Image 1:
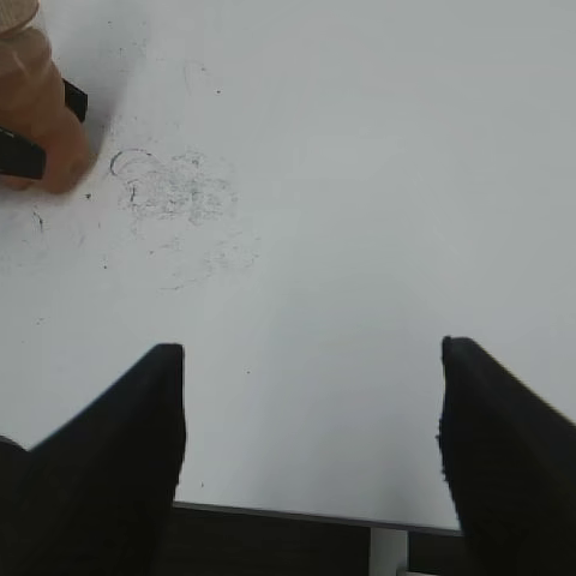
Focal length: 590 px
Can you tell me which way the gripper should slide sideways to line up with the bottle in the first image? left
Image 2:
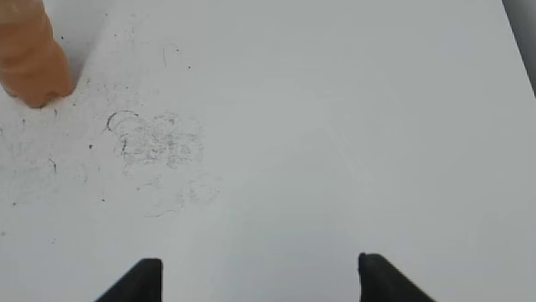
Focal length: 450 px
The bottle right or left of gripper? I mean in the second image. left
